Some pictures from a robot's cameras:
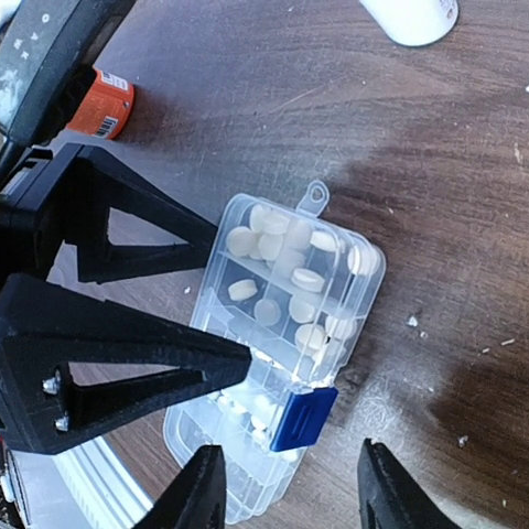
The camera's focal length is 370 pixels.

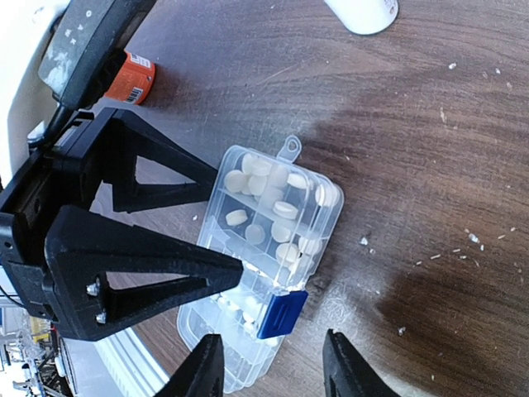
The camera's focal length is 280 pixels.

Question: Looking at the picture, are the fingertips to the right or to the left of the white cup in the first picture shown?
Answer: Left

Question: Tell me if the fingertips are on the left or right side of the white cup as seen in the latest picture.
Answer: Left

